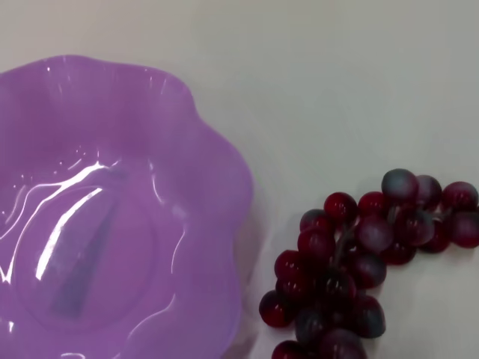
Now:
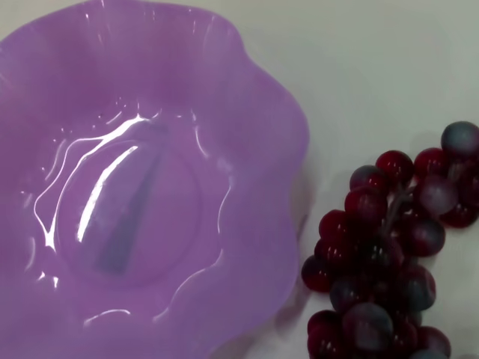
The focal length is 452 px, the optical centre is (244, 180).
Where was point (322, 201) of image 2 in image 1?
[272, 243]
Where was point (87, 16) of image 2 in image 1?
[48, 69]
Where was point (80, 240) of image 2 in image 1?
[37, 284]
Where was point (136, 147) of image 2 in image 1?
[95, 193]
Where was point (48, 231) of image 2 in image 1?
[5, 275]
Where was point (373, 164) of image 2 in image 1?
[321, 207]
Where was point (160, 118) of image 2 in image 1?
[119, 166]
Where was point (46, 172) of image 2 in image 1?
[5, 216]
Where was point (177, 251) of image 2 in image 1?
[133, 294]
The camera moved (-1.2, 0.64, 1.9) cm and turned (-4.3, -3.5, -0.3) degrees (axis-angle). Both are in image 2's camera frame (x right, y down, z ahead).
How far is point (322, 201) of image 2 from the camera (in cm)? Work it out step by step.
In image 1: (272, 243)
Lens distortion: small
Without the rotation = (272, 243) rotated by (4.3, 3.5, 0.3) degrees = (299, 209)
Shift in x = 299 − 322 = -23 px
Pixels from centre = 299 − 244 = 55 px
Depth = (focal length × move right − pixels from centre × move ahead) / shift = (452 × (-1.2) − 55 × 1.9) / (-23) = (-542.4 − 104.5) / (-23) = -646.9 / (-23) = 28.1 cm
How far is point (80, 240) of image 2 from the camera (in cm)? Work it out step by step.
In image 1: (37, 284)
Lens distortion: small
Without the rotation = (37, 284) rotated by (4.3, 3.5, 0.3) degrees = (72, 246)
Shift in x = 72 − 80 = -8 px, too small to triangulate
Depth ≈ 28.7 cm
